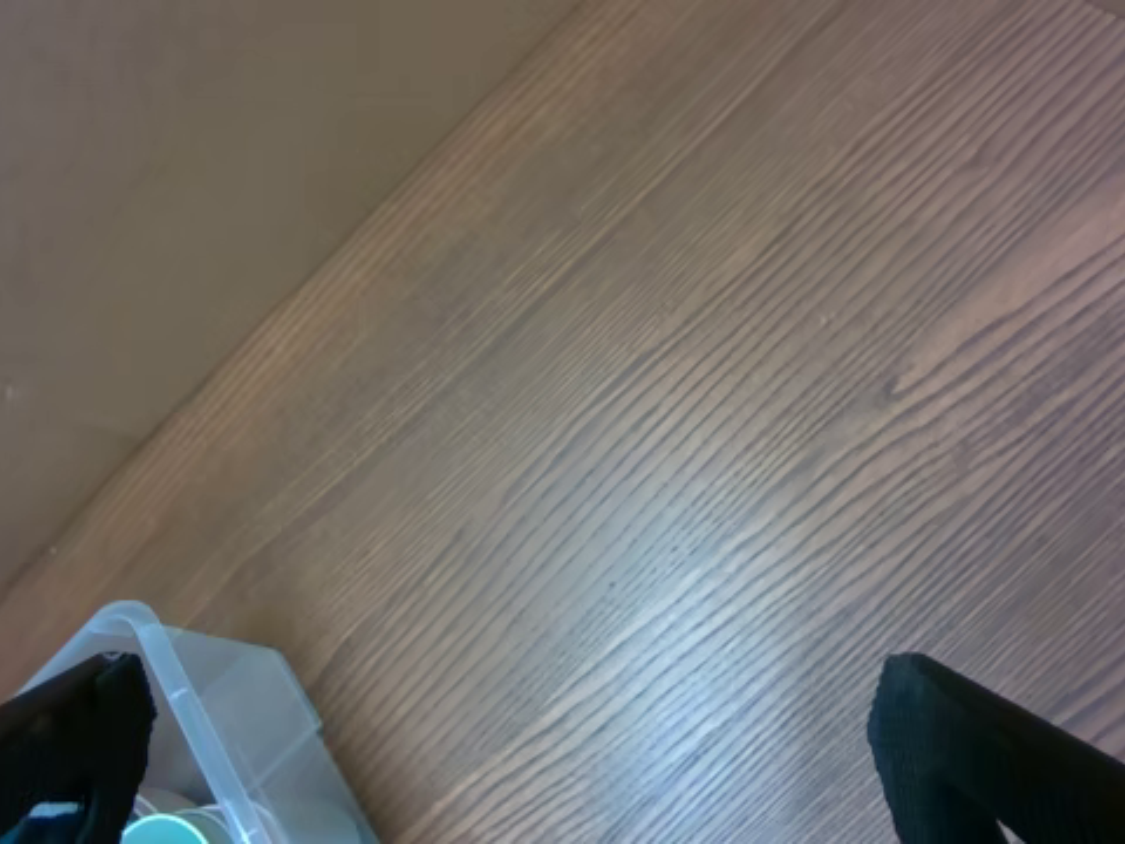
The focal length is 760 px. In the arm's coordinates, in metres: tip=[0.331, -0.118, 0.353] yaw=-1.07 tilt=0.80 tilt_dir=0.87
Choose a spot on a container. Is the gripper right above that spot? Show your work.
Container: pixel (237, 753)
Going straight down, the gripper lands at: (731, 671)
Error right in the picture ≈ -0.237 m
Error up in the picture ≈ -0.042 m
Picture right, in the arm's axes = (cos(yaw), sin(yaw)) = (cos(-1.07), sin(-1.07)) = (0.480, -0.877)
Picture up, in the arm's axes = (-sin(yaw), cos(yaw)) = (0.877, 0.480)
Move = error right · picture right + error up · picture up = -0.237 · (0.480, -0.877) + (-0.042) · (0.877, 0.480) = (-0.151, 0.188) m
New position = tip + move = (0.331, -0.118) + (-0.151, 0.188) = (0.180, 0.070) m
Length of the move = √((-0.151)² + 0.188²) = 0.241 m
Lined up (within 0.02 m)? 0.241 ≥ 0.02, so no
